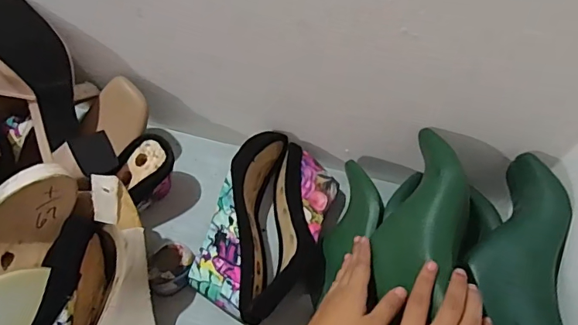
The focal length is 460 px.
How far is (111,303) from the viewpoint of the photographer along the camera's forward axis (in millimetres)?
452

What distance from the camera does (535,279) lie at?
0.461 m

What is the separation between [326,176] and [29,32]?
38.3cm

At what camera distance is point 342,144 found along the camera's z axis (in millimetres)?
604

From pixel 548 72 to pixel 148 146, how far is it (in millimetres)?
440

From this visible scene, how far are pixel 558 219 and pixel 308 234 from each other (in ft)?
0.842

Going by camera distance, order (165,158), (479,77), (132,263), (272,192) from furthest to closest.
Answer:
(272,192), (165,158), (479,77), (132,263)

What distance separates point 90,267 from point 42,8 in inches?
11.81

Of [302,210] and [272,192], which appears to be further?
[272,192]

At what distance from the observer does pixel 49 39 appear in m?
0.510

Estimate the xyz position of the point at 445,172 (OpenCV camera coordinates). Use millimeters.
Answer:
(160, 10, 483)

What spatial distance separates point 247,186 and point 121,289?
0.617 ft

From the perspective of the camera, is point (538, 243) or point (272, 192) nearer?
point (538, 243)

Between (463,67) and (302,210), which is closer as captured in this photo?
(463,67)

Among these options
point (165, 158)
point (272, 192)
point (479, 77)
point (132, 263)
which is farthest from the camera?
point (272, 192)

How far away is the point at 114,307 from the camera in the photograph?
0.453 m

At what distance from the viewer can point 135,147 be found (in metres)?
0.558

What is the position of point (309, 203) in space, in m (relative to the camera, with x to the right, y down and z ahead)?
(0.024, 0.050, 0.568)

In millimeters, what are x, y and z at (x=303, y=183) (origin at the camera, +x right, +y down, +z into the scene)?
(18, 27, 576)

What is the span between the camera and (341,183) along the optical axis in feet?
2.032

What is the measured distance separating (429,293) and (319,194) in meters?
0.198

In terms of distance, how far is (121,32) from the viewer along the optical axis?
1.715ft

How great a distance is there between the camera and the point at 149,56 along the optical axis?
0.548m
